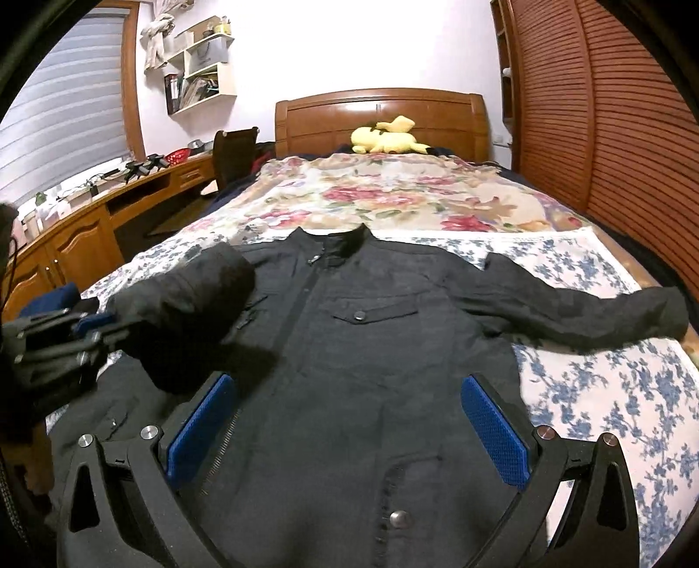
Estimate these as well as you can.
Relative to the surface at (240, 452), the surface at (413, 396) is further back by 4.3 centimetres.
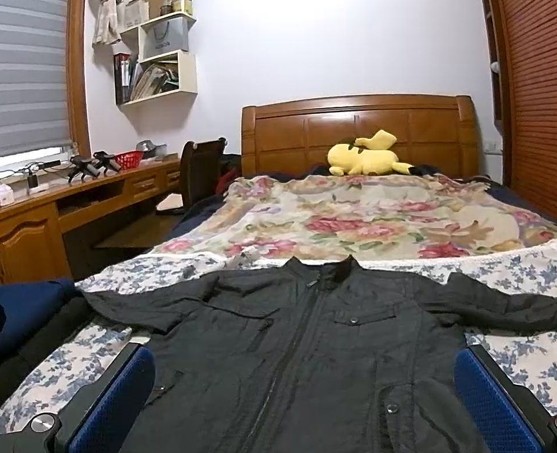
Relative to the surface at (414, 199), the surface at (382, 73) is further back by 47.6 centimetres.
